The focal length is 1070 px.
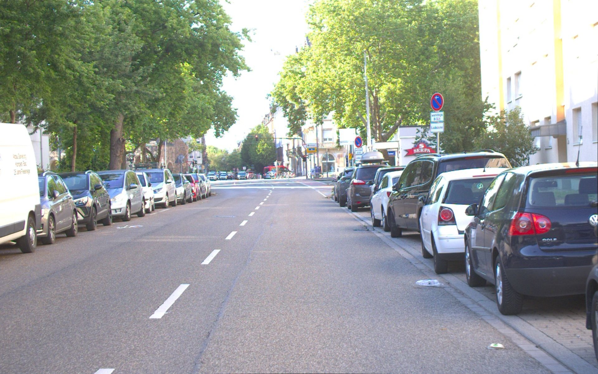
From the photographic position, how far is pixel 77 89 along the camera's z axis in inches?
1476

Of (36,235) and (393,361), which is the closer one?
(393,361)

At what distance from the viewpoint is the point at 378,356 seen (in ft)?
28.1

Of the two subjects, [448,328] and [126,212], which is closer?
[448,328]

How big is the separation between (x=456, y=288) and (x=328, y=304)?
2.30 m

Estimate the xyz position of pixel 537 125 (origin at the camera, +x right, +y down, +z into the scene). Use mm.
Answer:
(11826, -2831, 52397)

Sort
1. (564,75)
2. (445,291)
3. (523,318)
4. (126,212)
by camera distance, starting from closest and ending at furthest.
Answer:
1. (523,318)
2. (445,291)
3. (126,212)
4. (564,75)

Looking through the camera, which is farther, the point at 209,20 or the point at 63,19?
the point at 209,20

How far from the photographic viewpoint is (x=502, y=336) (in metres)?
9.45

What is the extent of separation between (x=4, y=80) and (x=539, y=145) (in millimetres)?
23167

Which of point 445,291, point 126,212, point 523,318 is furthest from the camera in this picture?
point 126,212

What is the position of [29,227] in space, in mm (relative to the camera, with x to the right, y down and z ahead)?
(-4906, 808, 19568)

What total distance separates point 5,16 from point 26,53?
1.37 metres

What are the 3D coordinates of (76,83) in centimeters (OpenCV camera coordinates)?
(-774, -349, 3749)

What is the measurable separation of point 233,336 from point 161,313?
1614 mm

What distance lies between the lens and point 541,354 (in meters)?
8.58

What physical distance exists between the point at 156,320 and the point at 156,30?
161 feet

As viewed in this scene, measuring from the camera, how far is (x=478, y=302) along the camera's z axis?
11.8 metres

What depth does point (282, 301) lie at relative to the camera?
1209 cm

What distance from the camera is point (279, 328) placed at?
10.0 metres

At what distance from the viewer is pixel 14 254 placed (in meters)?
19.6

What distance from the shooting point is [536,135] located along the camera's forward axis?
46931 mm

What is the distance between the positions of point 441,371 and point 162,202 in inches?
1339
